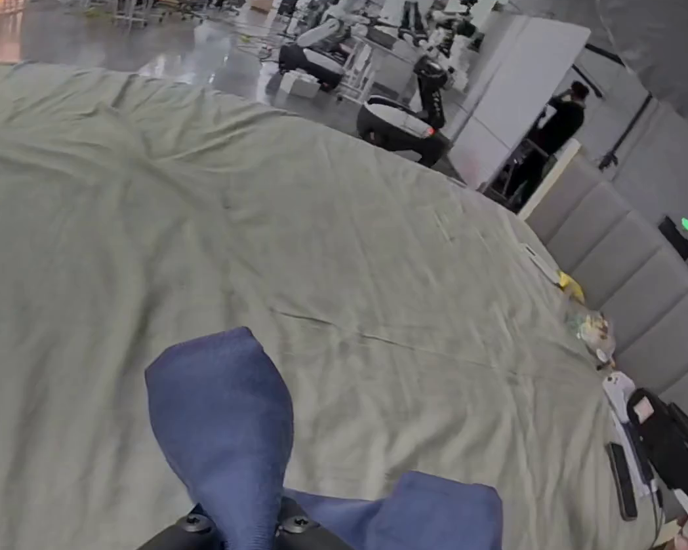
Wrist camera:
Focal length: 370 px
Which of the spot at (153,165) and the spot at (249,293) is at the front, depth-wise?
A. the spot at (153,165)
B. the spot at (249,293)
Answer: B.
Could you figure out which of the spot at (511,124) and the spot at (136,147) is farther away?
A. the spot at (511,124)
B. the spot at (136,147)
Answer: A.
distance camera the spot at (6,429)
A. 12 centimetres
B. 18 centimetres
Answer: B.
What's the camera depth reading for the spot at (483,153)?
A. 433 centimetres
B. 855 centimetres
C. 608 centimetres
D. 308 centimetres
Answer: D.
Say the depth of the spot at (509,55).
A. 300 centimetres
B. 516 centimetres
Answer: A.
